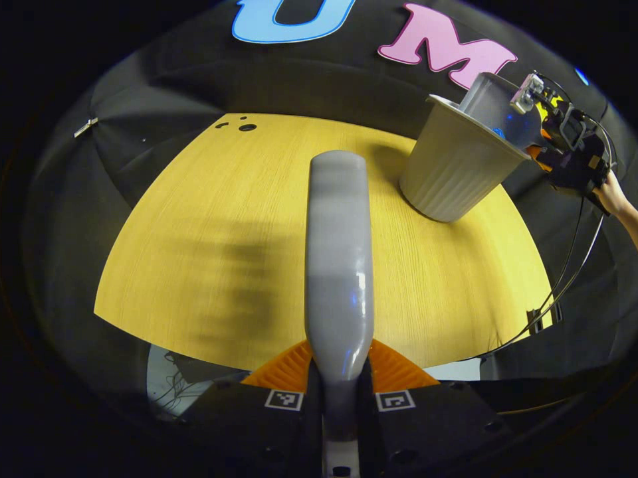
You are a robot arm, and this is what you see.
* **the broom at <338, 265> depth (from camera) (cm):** 11
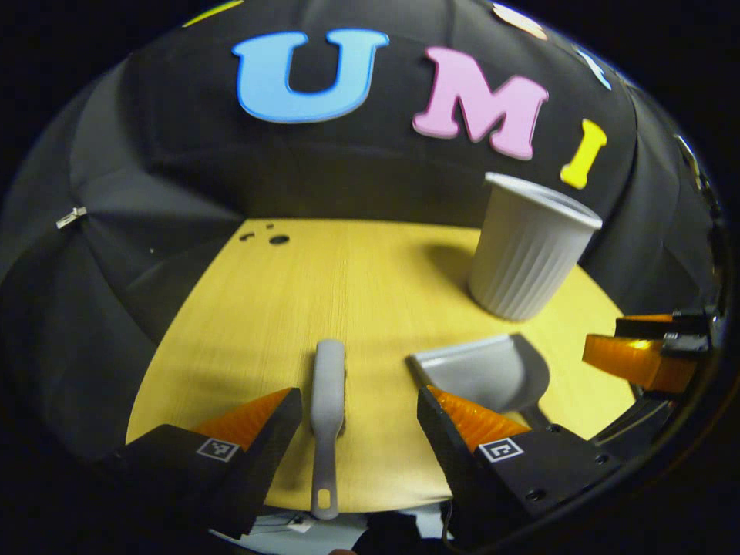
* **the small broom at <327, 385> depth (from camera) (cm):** 24
